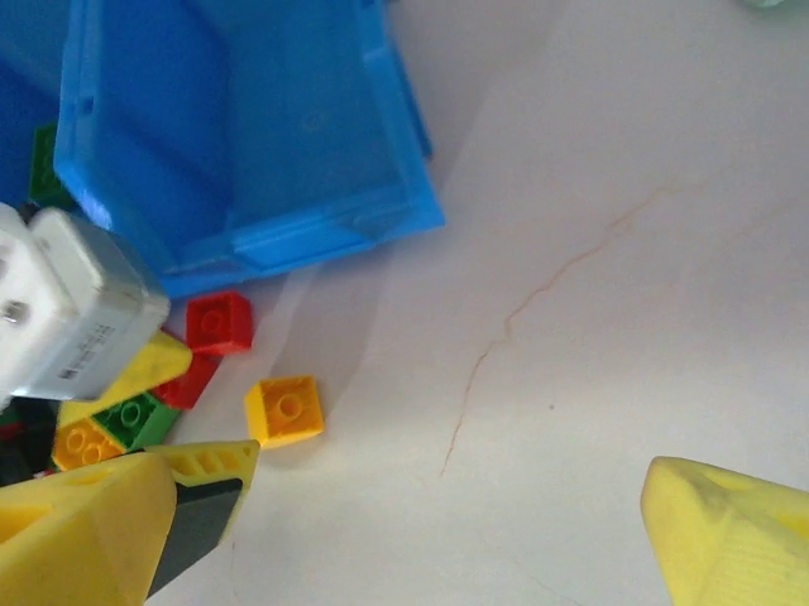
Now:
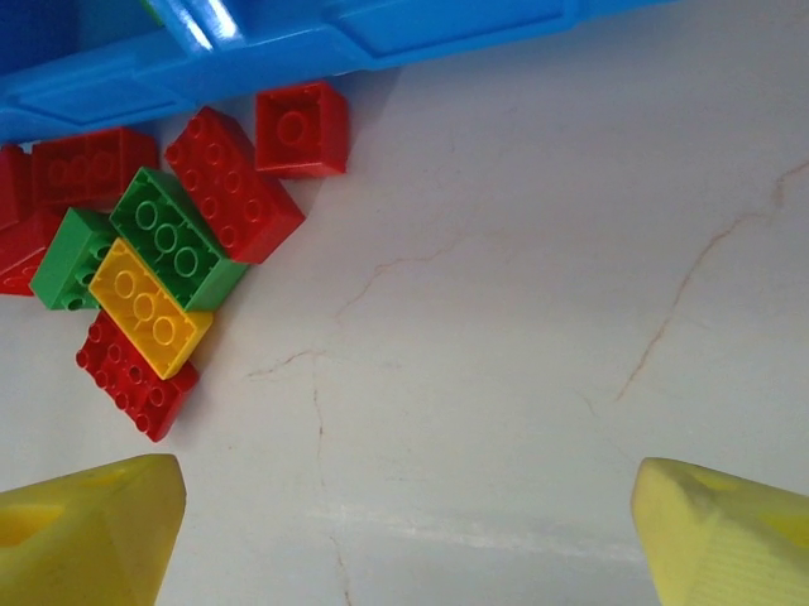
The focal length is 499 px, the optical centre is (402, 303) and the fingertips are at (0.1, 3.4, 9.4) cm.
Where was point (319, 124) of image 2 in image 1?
[230, 317]
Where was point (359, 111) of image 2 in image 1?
[259, 306]
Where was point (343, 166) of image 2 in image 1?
[249, 342]
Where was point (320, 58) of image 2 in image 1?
[226, 274]
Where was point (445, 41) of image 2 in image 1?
[304, 257]
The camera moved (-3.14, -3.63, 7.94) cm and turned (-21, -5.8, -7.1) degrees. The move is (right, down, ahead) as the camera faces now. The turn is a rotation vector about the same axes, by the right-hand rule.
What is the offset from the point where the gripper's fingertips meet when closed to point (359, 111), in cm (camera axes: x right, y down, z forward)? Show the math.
Match in image 1: (259, 306)
Lens distortion: small
Corrected for the turn = (259, 306) rotated by (21, 5.8, 7.1) degrees = (317, 101)
Shift in x = 317 - 359 = -42 px
Pixels from centre = 317 - 402 = -85 px
Depth = (focal length * move right - pixels from centre * move ahead) / shift = (499 * (-3.14) - (-85) * 7.94) / (-42) = (-1566.86 - (-674.9)) / (-42) = -891.96 / (-42) = 21.2 cm
Right of the camera = (x - centre x) * depth / focal length = (359 - 402) * 21.2 / 499 = -1.8 cm
Down from the camera = (y - centre y) * depth / focal length = (111 - 303) * 21.2 / 499 = -8.2 cm
From the fingertips = (right, down, depth) - fingertips = (-1.8, -8.2, 21.2) - (0.1, 3.4, 9.4) = (-1.9, -11.6, 11.8) cm
Between the fingers? no
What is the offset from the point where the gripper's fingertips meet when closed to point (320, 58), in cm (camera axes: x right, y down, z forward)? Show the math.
Match in image 1: (226, 274)
Lens distortion: small
Corrected for the turn = (226, 274) rotated by (21, 5.8, 7.1) degrees = (284, 61)
Shift in x = 284 - 320 = -36 px
Pixels from centre = 284 - 402 = -118 px
Depth = (focal length * move right - pixels from centre * move ahead) / shift = (499 * (-3.14) - (-118) * 7.94) / (-36) = (-1566.86 - (-936.92)) / (-36) = -629.94 / (-36) = 17.5 cm
Right of the camera = (x - centre x) * depth / focal length = (320 - 402) * 17.5 / 499 = -2.9 cm
Down from the camera = (y - centre y) * depth / focal length = (58 - 303) * 17.5 / 499 = -8.6 cm
From the fingertips = (right, down, depth) - fingertips = (-2.9, -8.6, 17.5) - (0.1, 3.4, 9.4) = (-3.0, -12.0, 8.1) cm
Between the fingers? no
